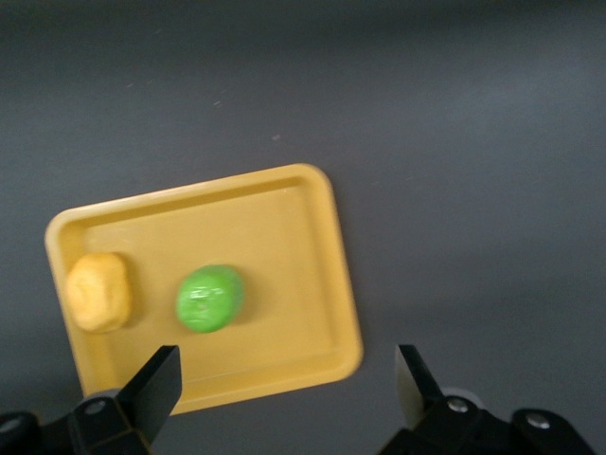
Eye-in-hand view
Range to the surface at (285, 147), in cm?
44.4

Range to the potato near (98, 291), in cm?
38.9

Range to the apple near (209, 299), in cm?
37.0

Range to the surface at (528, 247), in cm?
47.0

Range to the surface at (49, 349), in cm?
44.7

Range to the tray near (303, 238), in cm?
44.9

